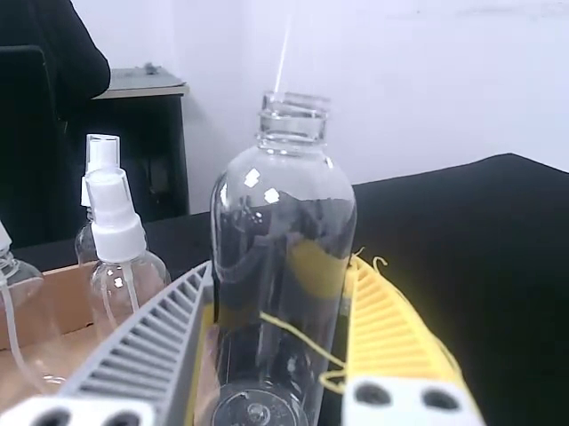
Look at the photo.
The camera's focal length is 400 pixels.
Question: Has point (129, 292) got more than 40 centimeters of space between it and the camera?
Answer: No

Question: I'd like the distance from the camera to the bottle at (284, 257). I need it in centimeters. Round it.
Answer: Around 11 centimeters

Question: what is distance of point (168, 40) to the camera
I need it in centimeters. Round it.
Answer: Around 155 centimeters

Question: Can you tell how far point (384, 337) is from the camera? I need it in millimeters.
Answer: Around 97 millimeters

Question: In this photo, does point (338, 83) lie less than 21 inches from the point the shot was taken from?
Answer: No

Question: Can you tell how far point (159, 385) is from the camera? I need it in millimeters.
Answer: Around 83 millimeters

